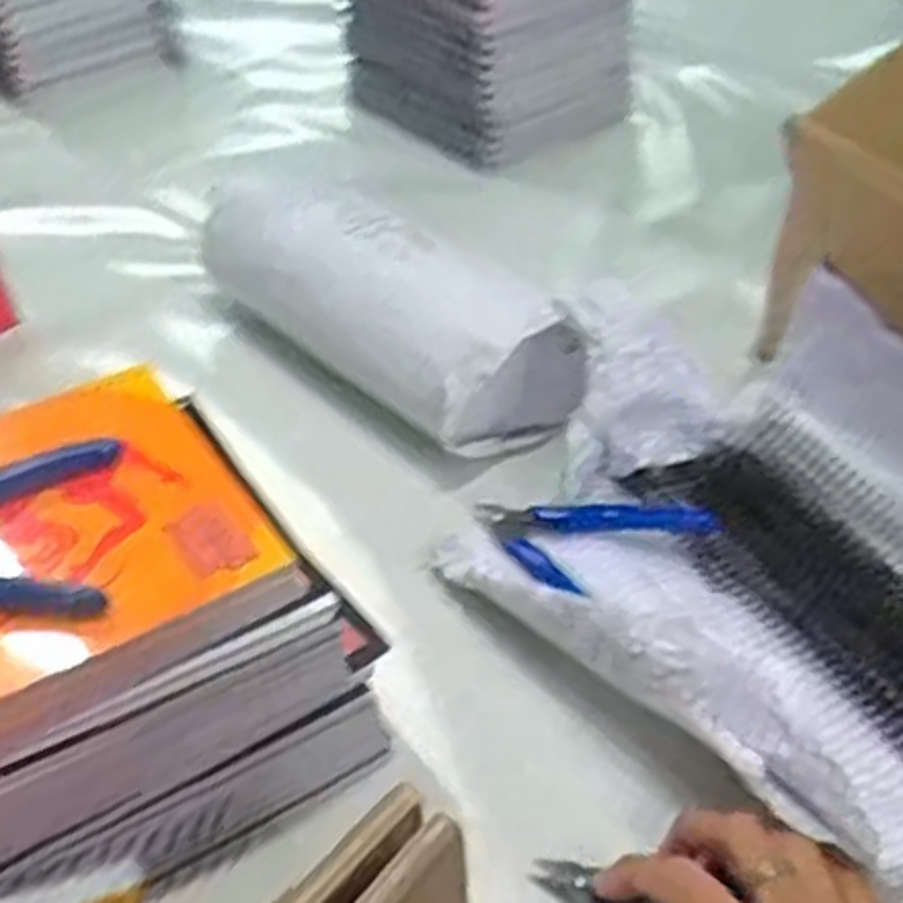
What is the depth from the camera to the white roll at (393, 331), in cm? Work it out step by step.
Edge pixels: (215, 186), (565, 422)
True size across the view: about 25.7 cm
Size in pixels = sqrt((565 - 215)^2 + (422 - 186)^2) = 422 px
Focal length: about 1190 px
Distance from the camera = focal length * true size / size in pixels = 1190 * 25.7 / 422 = 72.5 cm
